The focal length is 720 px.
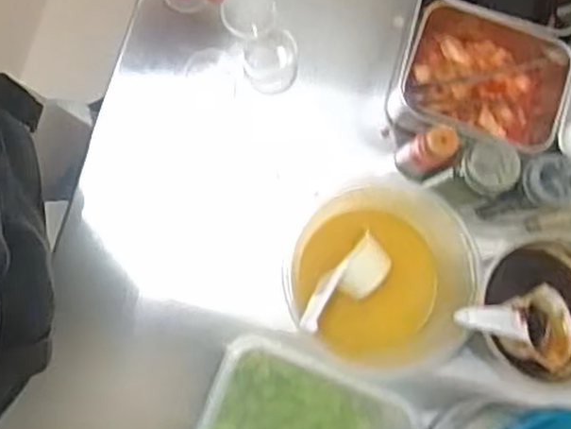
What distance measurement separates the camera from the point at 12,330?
428 millimetres

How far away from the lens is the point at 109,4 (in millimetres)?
1264

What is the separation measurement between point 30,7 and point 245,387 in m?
0.986

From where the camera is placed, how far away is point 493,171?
57.5 centimetres

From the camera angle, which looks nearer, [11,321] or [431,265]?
[11,321]

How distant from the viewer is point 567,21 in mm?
629

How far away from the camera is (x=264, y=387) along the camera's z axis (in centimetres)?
56.9

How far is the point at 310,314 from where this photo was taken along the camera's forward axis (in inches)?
21.71

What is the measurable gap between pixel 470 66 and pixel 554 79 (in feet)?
0.226

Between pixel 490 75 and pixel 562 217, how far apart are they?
0.140 m

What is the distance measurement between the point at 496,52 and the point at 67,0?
879 millimetres

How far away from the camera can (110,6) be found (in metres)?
1.270

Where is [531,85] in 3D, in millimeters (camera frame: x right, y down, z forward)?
(215, -116, 673)

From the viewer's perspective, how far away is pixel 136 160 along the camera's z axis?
1282 mm

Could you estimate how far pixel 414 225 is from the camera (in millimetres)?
626

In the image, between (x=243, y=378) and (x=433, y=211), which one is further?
(x=433, y=211)

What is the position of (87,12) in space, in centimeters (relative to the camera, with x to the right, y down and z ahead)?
(-36.7, -37.4, 128.0)

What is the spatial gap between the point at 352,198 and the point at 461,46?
0.601 ft

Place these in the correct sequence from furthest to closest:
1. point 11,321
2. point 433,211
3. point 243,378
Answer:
point 433,211
point 243,378
point 11,321

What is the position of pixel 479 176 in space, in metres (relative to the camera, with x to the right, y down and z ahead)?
(0.145, -0.030, 0.577)

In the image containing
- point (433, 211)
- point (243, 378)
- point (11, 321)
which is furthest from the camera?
point (433, 211)

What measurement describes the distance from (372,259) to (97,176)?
803mm
